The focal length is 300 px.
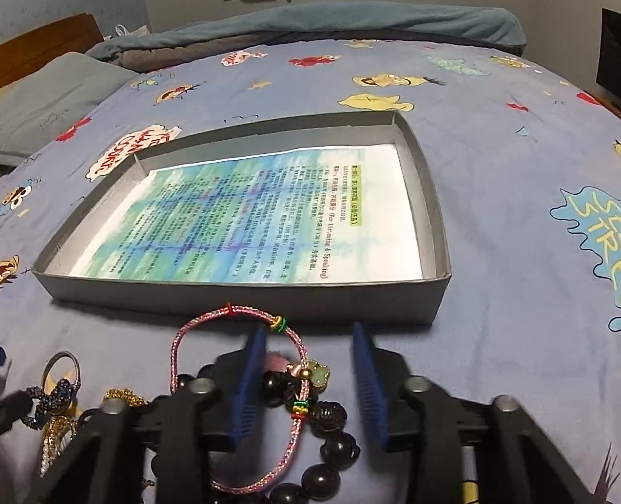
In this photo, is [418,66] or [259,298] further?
[418,66]

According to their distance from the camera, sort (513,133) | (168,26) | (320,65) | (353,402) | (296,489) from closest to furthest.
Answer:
(296,489) → (353,402) → (513,133) → (320,65) → (168,26)

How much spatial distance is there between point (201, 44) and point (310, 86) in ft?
2.601

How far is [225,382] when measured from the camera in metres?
0.082

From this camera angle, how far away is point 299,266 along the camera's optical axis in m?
0.174

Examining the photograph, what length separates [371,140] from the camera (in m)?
0.260

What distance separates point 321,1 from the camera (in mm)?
1570

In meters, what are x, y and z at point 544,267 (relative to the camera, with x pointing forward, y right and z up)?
(0.147, 0.148, -0.009)

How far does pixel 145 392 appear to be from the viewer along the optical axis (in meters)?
0.128

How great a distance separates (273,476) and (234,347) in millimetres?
70

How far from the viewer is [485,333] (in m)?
0.125

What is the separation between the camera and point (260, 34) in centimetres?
87.8

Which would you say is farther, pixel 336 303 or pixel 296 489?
pixel 336 303

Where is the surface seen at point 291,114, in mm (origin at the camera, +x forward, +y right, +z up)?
(355, -24, 176)

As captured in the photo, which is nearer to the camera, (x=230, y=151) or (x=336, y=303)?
(x=336, y=303)

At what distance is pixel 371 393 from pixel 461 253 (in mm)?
116

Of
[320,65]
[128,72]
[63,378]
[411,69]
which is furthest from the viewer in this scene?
[128,72]

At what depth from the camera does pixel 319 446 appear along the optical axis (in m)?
0.103

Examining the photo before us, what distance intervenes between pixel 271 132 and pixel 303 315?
19.9 centimetres

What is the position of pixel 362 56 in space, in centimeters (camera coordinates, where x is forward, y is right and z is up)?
(61.3, 12.8, 47.8)

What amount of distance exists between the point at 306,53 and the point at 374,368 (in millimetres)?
856

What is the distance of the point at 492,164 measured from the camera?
0.748 feet

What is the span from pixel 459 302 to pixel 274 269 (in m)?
0.106
